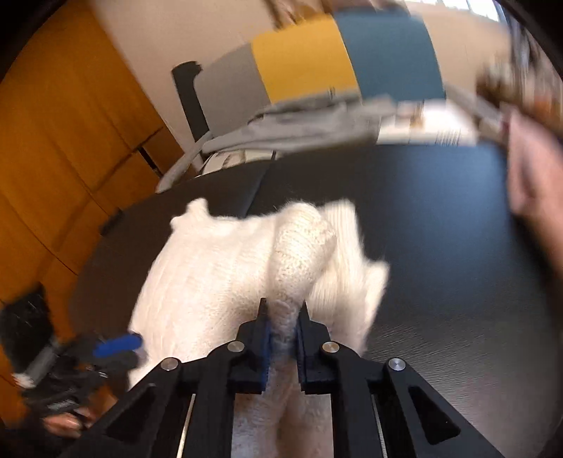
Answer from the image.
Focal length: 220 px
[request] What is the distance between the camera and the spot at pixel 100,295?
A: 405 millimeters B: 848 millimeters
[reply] A
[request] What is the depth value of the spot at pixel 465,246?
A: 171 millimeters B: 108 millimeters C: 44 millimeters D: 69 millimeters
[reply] A
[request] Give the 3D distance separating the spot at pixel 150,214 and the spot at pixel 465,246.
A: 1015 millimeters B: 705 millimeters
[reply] B
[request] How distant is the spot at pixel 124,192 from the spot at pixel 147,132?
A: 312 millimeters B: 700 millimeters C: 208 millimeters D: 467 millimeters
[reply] D
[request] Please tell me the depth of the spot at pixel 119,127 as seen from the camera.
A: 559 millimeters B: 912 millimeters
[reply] B
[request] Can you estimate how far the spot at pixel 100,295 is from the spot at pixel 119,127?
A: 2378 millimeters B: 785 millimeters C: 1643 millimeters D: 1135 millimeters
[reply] D
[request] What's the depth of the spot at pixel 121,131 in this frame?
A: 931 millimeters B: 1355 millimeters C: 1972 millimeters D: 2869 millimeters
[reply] A
